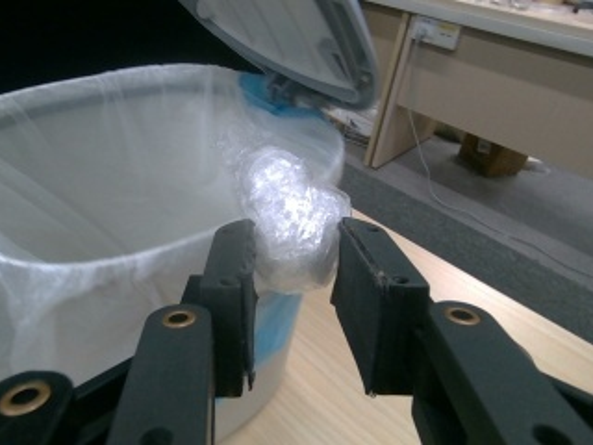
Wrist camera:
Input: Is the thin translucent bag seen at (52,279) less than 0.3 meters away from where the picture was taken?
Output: yes
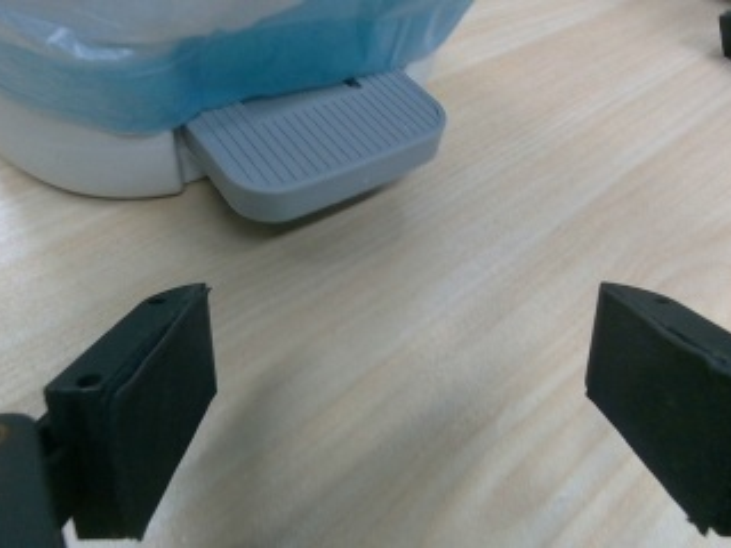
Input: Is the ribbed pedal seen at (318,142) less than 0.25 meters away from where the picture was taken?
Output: yes
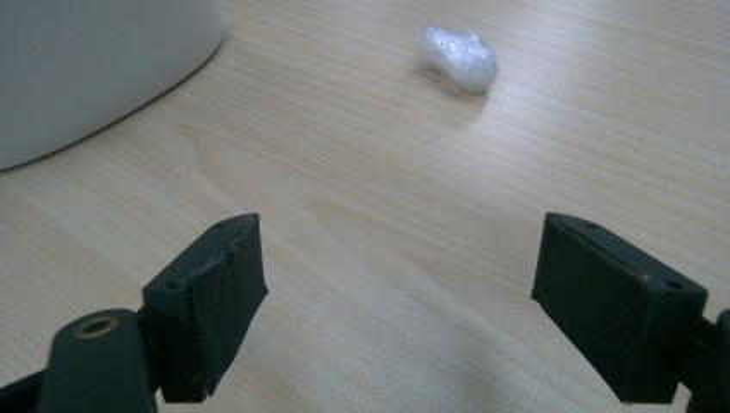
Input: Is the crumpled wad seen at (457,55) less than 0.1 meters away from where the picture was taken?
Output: no
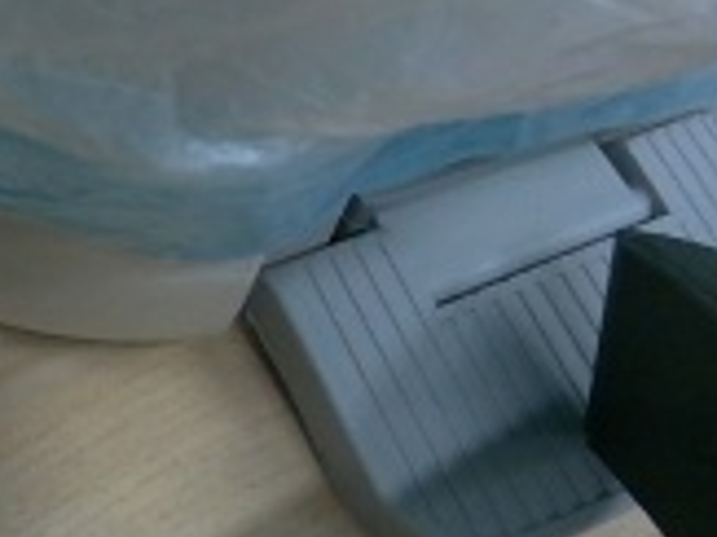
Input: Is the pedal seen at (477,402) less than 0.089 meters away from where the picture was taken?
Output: no
